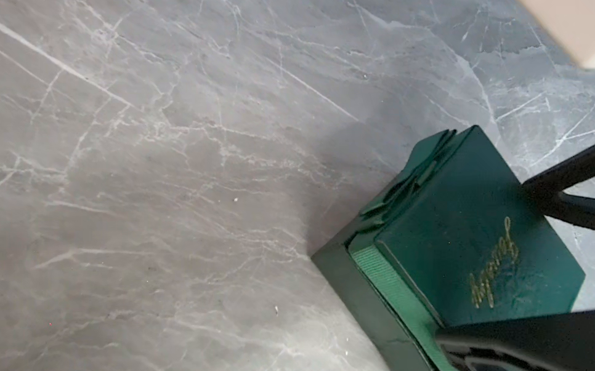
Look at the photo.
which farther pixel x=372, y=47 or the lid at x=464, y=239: Pixel x=372, y=47.
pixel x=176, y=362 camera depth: 17.4 cm.
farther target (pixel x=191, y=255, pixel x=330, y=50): Pixel x=330, y=50.
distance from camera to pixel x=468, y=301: 15.8 cm.
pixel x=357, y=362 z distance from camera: 20.4 cm.
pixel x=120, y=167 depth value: 18.8 cm.
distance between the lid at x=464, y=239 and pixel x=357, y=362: 8.1 cm.
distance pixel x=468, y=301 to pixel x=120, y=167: 15.6 cm.
